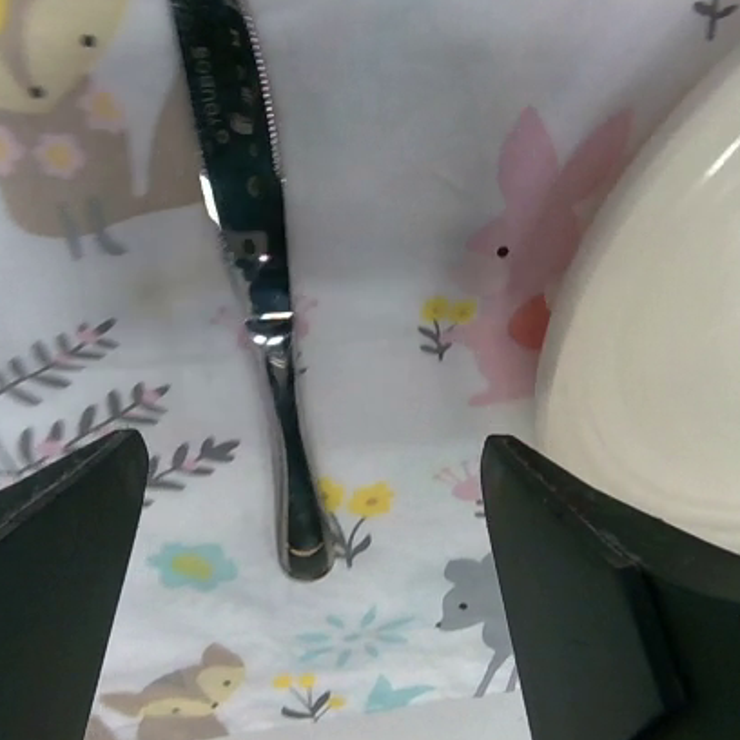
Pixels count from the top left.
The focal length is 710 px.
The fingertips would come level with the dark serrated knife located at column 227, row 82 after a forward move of 4.4 cm.
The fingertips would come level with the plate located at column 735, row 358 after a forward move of 3.8 cm.
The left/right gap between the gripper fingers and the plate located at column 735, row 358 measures 11.0 cm to the right.
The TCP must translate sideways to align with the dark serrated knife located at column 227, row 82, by 1.6 cm to the left.
